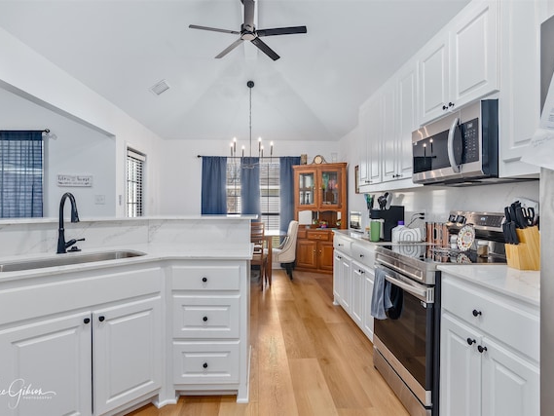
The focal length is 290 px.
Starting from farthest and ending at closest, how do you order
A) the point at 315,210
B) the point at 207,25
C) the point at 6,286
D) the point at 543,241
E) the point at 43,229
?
the point at 315,210 → the point at 207,25 → the point at 43,229 → the point at 6,286 → the point at 543,241

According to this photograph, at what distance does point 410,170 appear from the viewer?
249 centimetres

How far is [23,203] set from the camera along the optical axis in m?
3.82

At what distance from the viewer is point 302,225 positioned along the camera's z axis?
537cm

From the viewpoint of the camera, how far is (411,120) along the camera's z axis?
247 centimetres

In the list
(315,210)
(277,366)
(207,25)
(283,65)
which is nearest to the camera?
(277,366)

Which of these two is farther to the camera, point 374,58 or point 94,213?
point 94,213

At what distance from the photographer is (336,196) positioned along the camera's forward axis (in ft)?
17.5

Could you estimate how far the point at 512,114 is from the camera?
59.6 inches

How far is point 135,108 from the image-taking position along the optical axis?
13.0ft

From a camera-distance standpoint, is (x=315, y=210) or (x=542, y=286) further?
(x=315, y=210)

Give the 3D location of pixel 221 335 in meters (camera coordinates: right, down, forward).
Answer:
(-0.35, 0.80, 1.83)

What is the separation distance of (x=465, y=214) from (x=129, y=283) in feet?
7.63

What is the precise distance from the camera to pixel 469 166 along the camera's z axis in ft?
5.62

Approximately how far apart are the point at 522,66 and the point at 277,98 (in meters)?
3.40

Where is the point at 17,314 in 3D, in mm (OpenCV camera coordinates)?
(-1184, 483, 1311)

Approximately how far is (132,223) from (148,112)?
8.46 ft

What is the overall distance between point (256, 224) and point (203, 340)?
245 cm

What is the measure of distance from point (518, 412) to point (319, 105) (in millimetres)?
4004

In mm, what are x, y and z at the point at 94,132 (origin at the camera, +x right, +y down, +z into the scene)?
(-2364, -985, 3761)

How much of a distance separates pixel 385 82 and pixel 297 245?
3085 millimetres

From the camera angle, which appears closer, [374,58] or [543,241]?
[543,241]

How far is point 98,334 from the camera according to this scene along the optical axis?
1.54 metres
